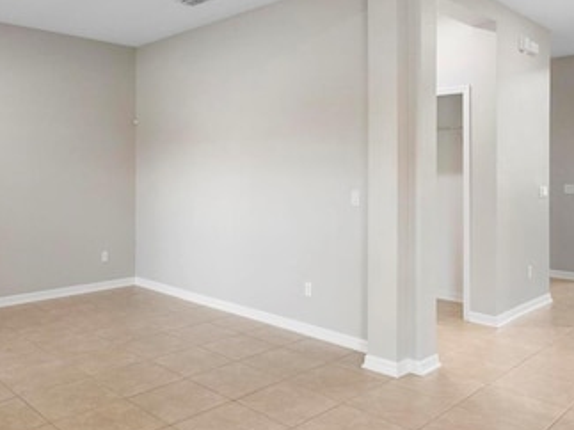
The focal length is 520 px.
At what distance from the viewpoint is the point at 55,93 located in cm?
541

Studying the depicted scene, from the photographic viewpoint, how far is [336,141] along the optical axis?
13.9 ft

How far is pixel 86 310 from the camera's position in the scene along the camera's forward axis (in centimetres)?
514

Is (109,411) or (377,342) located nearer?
(109,411)

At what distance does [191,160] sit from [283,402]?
10.0 feet

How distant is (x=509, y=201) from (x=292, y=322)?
239 cm

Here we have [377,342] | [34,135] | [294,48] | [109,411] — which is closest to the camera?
[109,411]

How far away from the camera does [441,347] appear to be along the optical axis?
4356 mm

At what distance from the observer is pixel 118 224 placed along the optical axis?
20.0 ft

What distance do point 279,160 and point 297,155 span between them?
219mm

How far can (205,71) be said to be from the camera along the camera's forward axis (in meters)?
5.30

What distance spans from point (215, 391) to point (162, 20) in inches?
142

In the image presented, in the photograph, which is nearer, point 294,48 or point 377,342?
point 377,342

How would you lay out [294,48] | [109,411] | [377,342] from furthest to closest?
[294,48]
[377,342]
[109,411]

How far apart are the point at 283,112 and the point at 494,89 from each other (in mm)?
1982

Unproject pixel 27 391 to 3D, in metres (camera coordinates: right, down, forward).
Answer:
(-1.66, 1.12, 3.25)

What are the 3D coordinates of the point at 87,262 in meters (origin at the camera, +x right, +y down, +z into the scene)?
(-2.32, 0.54, 5.84)

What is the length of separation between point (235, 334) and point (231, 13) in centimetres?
302

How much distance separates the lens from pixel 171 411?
3.07 m

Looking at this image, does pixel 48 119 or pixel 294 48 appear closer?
pixel 294 48

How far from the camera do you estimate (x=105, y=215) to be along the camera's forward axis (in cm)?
597

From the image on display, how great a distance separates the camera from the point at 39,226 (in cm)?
541

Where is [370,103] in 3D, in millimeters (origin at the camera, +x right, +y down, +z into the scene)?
(575, -795, 3688)
